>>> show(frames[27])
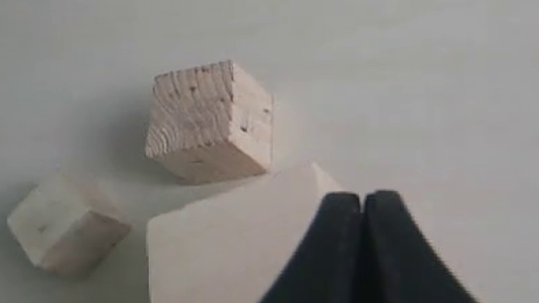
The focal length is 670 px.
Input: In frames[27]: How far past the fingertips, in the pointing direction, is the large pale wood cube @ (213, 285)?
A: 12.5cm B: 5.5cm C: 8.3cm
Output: A: 12.5cm
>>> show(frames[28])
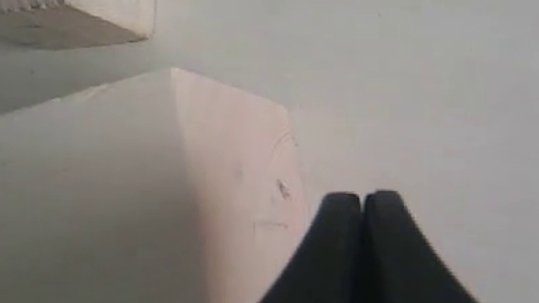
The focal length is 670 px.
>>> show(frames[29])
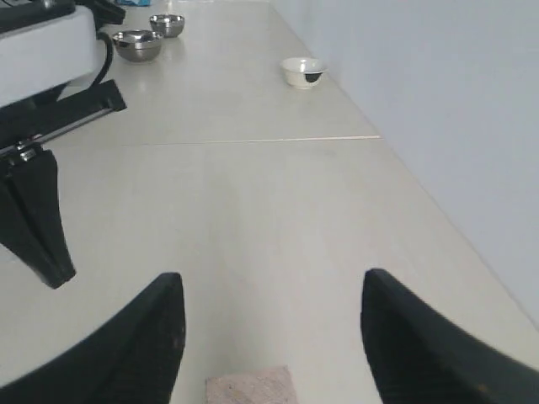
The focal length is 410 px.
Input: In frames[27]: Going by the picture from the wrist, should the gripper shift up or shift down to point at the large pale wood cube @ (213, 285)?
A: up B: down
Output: B: down
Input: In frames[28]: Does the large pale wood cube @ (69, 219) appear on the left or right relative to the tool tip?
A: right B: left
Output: B: left
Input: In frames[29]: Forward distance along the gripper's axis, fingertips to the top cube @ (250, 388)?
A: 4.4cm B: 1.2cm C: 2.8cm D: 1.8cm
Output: A: 4.4cm
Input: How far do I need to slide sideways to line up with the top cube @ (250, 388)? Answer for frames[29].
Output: left 0.9cm
